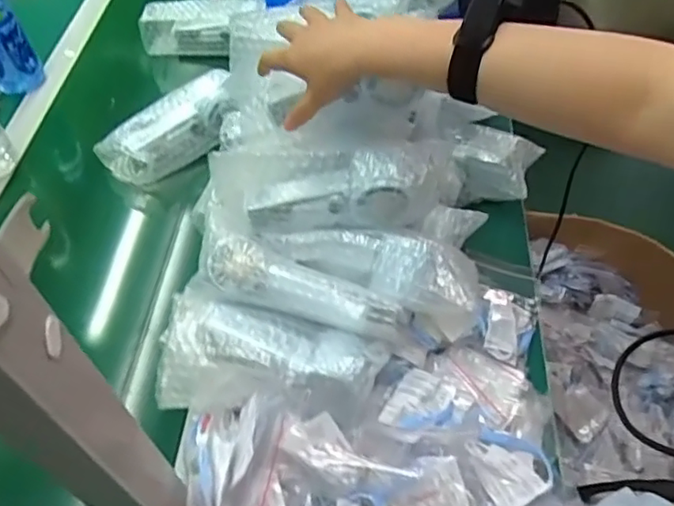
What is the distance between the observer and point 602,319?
3.875ft

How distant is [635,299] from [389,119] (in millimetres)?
810

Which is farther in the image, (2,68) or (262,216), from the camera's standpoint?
(2,68)

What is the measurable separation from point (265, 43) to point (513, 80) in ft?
0.97

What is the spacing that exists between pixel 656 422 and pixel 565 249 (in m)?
0.33

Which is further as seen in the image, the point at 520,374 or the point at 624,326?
the point at 624,326

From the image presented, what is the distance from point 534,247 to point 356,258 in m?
0.74

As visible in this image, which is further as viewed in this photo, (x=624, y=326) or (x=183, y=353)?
(x=624, y=326)

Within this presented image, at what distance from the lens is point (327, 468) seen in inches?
19.01

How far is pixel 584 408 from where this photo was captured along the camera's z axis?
41.70 inches

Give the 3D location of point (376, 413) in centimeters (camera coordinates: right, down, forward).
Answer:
(3.4, 14.1, 53.6)

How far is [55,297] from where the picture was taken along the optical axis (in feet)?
3.10

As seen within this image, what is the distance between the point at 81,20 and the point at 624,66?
0.83m

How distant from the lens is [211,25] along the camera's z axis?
88.0 centimetres

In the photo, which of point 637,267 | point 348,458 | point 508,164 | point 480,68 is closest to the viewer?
point 480,68

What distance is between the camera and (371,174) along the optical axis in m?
0.52

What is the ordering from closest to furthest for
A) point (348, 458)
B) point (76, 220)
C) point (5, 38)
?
point (348, 458) < point (5, 38) < point (76, 220)

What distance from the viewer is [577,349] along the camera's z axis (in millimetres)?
1087

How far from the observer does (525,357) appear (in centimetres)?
59.2

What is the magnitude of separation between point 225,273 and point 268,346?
75 millimetres

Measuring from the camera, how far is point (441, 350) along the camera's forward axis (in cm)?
58.4

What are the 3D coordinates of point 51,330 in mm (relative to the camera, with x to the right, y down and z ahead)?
(-124, 34, 266)

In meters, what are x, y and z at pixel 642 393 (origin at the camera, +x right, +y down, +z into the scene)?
(0.539, 0.248, 1.078)
